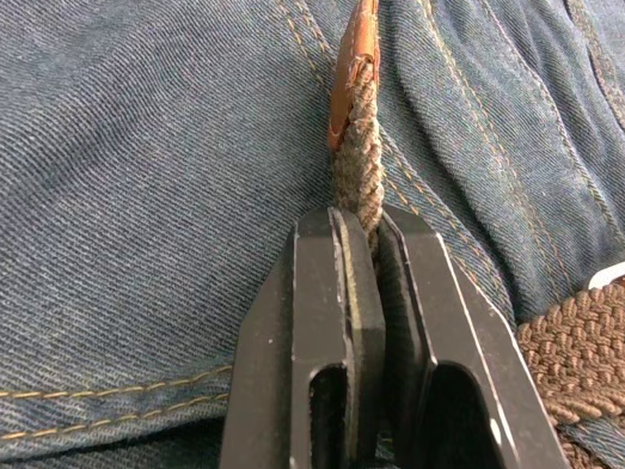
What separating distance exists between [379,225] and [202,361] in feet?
0.131

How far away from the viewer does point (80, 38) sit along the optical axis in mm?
100

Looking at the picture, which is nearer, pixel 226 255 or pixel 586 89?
pixel 226 255

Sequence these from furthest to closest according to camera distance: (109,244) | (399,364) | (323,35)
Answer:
(323,35) > (109,244) > (399,364)

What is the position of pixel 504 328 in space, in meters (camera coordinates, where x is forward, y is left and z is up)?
(0.062, -0.026, -0.013)

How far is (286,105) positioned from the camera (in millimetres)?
113

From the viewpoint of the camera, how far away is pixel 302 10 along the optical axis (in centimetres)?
12.6

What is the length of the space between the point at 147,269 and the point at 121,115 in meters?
0.033

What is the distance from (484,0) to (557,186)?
7.7 cm

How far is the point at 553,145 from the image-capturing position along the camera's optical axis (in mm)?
139

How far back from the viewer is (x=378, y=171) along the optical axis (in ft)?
0.266

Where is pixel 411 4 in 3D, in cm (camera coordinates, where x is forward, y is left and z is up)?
(14.0, -3.0, 7.0)

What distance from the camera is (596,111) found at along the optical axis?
0.515ft

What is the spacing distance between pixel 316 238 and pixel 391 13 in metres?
0.095

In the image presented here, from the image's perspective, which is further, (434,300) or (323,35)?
(323,35)

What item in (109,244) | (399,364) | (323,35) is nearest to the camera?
(399,364)

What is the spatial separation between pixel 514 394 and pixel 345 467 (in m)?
0.025

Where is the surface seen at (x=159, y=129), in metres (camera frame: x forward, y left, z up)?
(0.101, 0.033, 0.022)

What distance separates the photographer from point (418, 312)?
0.201 ft

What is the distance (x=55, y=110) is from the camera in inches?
3.45

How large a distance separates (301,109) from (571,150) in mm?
87

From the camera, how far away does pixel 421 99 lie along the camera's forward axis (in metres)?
0.126
